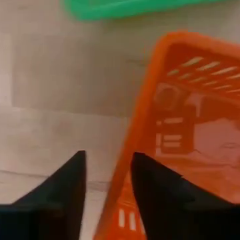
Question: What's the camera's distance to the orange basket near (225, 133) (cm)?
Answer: Somewhere near 15.1 centimeters.

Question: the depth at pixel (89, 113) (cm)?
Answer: The depth is 14.5 centimeters.

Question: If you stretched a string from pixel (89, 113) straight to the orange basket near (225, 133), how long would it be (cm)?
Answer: Looks like 9.0 centimeters.

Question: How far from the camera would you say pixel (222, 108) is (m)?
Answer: 0.145 meters from the camera.

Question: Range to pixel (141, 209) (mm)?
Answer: 92 millimeters or so.

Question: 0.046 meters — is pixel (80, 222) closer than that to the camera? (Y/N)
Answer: N

